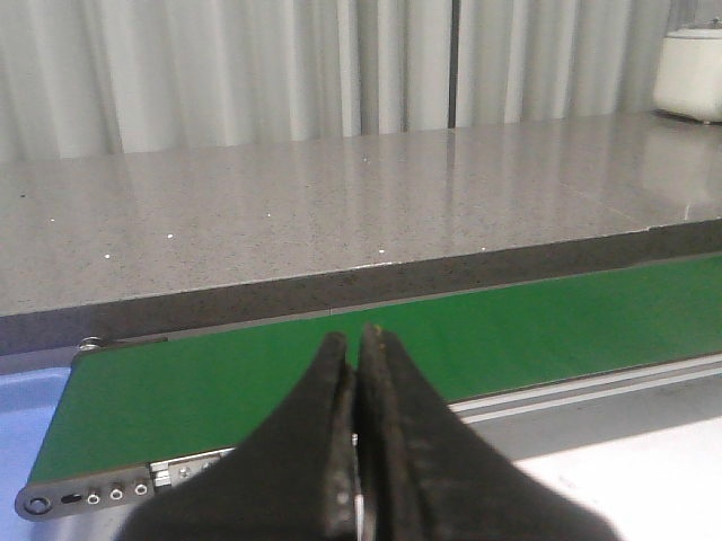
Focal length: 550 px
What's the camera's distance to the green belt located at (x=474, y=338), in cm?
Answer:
48.2 centimeters
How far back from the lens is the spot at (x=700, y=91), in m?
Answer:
1.143 meters
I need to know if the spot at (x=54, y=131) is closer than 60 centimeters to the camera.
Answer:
No
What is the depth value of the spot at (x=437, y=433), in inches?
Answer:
3.0 inches
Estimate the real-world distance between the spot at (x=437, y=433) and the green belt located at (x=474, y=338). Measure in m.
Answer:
0.418 meters
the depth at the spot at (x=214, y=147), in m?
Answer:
1.151 meters
